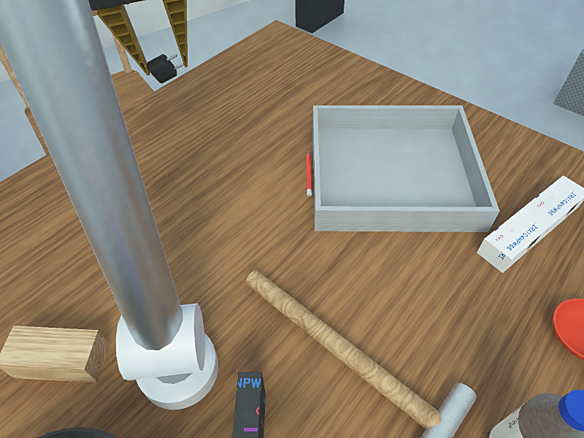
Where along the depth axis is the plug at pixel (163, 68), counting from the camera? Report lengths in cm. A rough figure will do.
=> Around 68 centimetres
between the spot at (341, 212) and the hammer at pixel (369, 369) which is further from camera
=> The spot at (341, 212)
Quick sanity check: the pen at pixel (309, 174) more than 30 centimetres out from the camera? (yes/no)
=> Yes
